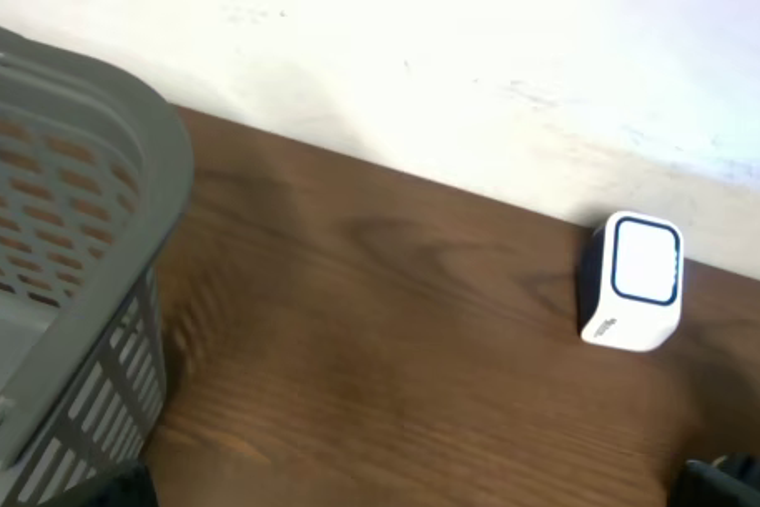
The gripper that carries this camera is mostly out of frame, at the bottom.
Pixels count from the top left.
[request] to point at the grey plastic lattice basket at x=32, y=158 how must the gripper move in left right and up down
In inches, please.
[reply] left: 8.1, up: 0.5
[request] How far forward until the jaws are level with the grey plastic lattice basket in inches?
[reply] 8.9
